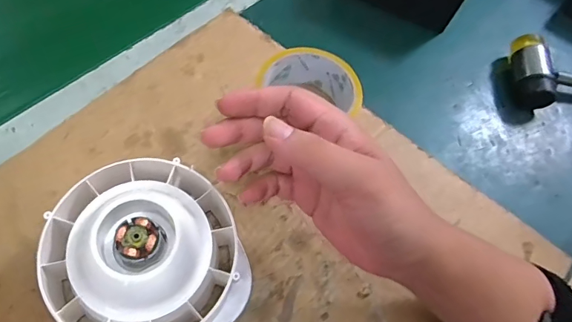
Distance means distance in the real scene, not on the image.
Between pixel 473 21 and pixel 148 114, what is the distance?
39.5 cm

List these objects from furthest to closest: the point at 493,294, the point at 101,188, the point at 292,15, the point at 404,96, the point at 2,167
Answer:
the point at 292,15, the point at 404,96, the point at 2,167, the point at 101,188, the point at 493,294

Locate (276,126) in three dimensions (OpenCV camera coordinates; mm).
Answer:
(-6, -19, 234)

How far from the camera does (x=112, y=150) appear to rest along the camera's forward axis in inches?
13.74

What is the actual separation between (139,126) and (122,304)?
0.17 meters

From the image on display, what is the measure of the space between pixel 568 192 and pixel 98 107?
437mm

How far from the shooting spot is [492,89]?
467 millimetres

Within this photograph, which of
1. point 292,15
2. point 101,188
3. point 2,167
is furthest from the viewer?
point 292,15

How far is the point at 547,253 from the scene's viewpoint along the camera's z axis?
0.38 metres

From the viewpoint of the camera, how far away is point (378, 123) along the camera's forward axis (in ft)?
1.35

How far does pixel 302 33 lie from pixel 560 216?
303 millimetres

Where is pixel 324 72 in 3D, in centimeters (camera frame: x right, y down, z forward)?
(3.4, -8.3, 39.7)

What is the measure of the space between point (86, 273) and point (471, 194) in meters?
0.32

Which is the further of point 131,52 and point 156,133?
point 131,52

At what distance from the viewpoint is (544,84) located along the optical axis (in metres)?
0.44

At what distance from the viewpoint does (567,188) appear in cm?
41.5

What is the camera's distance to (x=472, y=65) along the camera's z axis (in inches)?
18.53

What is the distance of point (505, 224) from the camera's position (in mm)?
382

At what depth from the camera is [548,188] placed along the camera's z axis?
16.27 inches

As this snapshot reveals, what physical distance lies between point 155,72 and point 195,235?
19.9 centimetres

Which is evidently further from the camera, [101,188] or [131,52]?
[131,52]

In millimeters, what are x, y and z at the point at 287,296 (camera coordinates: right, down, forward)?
(0, 101, 320)

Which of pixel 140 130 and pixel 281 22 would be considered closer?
pixel 140 130
